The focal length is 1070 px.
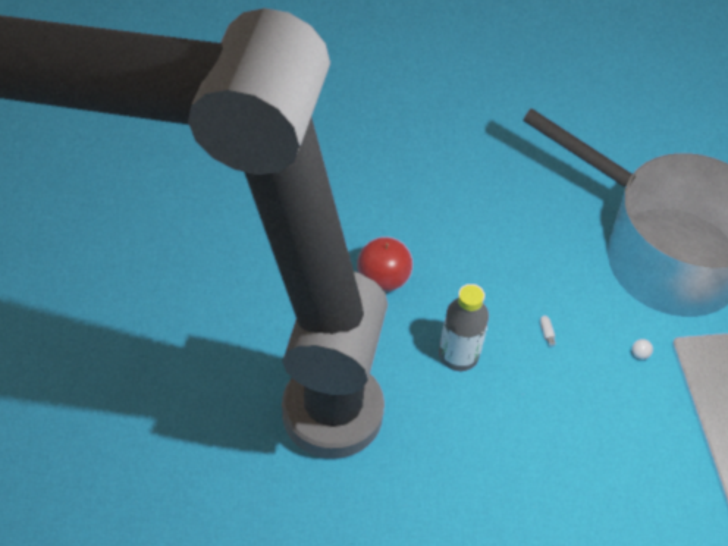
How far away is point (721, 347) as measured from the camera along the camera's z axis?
55.43 inches

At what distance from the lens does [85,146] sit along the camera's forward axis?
1591mm

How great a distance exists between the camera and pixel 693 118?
1686 millimetres

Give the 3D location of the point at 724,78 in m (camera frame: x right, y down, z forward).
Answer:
(0.589, -0.318, 1.745)

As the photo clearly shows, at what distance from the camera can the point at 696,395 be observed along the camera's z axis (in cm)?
136.1

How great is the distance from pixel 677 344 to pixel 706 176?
0.256 metres

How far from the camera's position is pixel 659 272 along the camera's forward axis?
139.6cm

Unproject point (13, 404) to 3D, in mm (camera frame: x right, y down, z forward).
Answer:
(-430, 162, 1326)

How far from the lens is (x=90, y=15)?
1765 millimetres

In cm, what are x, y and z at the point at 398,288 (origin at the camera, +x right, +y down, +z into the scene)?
(4.6, 2.1, 143.2)

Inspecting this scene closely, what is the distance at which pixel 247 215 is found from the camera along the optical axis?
1.525m

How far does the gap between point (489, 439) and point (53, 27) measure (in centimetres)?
70.9

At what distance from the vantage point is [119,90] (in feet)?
3.008

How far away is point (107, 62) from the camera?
91.4cm
